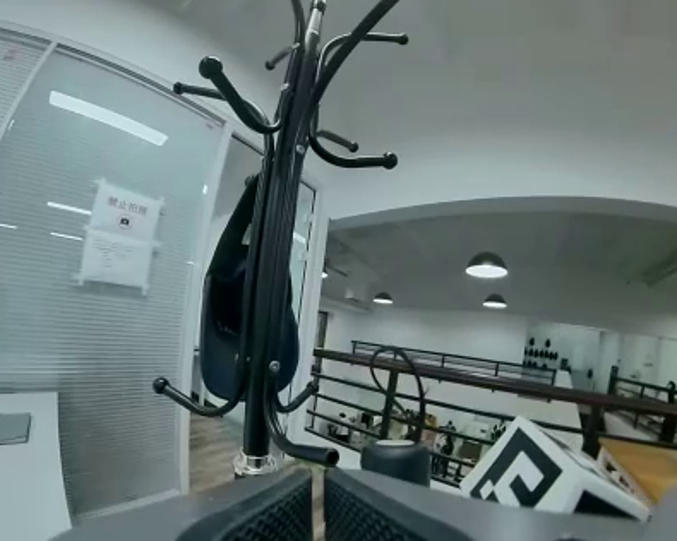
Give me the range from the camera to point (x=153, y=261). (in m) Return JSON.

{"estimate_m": 1.13}

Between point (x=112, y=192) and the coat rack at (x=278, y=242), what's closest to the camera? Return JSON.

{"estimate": "coat rack at (x=278, y=242)"}

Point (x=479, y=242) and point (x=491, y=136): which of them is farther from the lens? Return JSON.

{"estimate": "point (x=479, y=242)"}

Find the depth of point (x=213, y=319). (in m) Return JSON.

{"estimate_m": 0.27}

